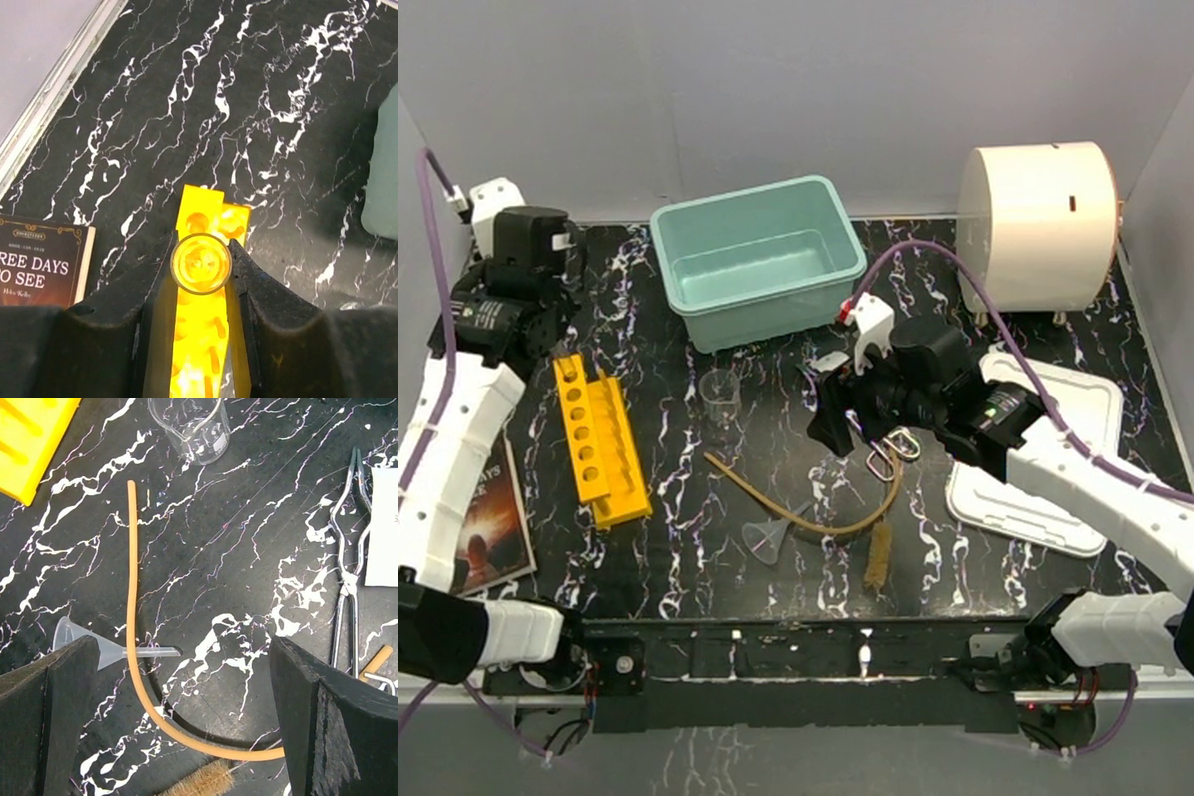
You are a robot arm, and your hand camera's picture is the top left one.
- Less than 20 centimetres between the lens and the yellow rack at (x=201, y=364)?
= No.
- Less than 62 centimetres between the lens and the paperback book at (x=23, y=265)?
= Yes.
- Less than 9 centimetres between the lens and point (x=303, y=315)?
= Yes.
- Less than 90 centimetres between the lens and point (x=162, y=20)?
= Yes.
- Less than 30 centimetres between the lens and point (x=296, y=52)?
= No.
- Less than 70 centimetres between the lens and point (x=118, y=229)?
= Yes.
